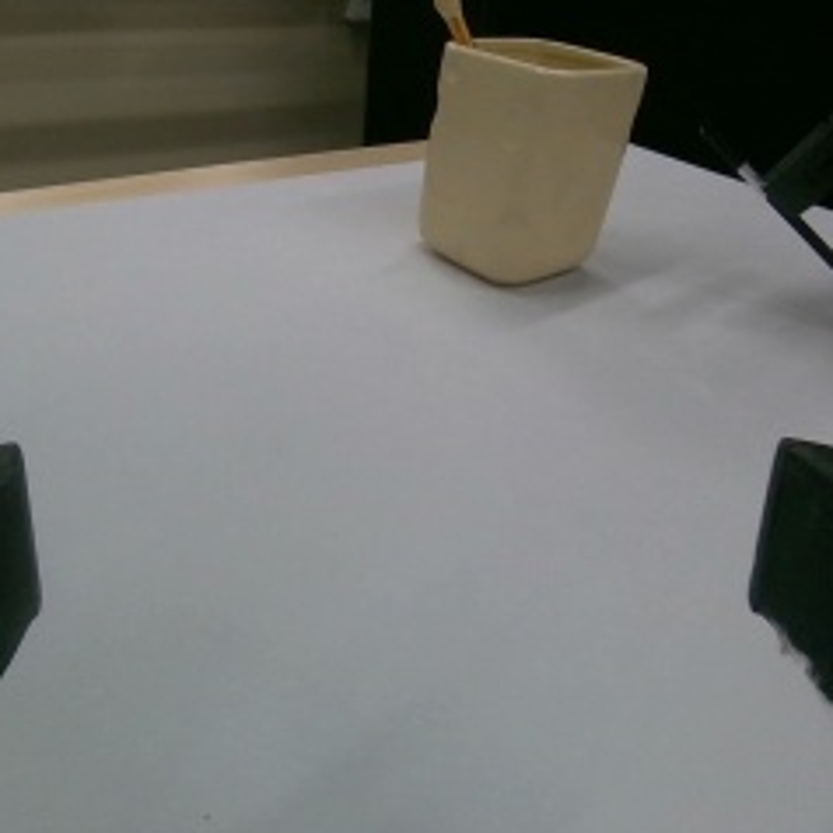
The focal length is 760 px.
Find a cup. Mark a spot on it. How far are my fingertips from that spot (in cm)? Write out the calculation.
Where the fingertips would meet: pixel (384, 470), depth ~ 11.4 cm
Cup: pixel (537, 96), depth ~ 35.0 cm
Ahead = object depth - fingertip depth = 35.0 - 11.4 = 23.6 cm
Right of the fingertips ~ 9.1 cm
Down from the fingertips ~ -15.8 cm
Straight-line distance = sqrt(ahead**2 + right**2 + down**2) = sqrt(23.6**2 + 9.1**2 + (-15.8)**2) = 29.8 cm
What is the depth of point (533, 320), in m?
0.381
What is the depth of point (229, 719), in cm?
18.6
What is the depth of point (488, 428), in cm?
29.8
